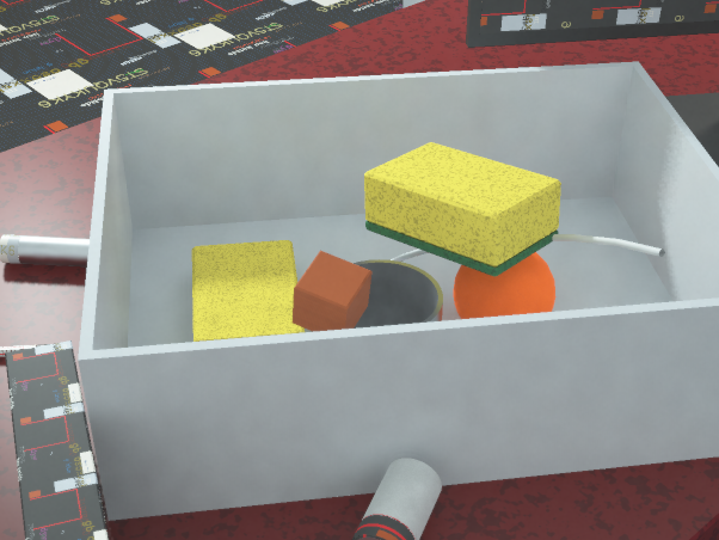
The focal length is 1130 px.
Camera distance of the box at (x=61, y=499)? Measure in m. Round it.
About 0.54 m
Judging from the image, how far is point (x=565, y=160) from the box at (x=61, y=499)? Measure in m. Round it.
About 0.51 m
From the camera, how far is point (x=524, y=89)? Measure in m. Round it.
About 0.85 m
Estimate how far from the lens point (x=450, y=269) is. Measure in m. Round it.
About 0.84 m
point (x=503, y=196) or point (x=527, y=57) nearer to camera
Point (x=503, y=196)
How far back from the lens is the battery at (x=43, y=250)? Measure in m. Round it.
About 0.83 m
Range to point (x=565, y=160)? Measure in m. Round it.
About 0.89 m
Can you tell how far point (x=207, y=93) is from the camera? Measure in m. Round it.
About 0.82 m
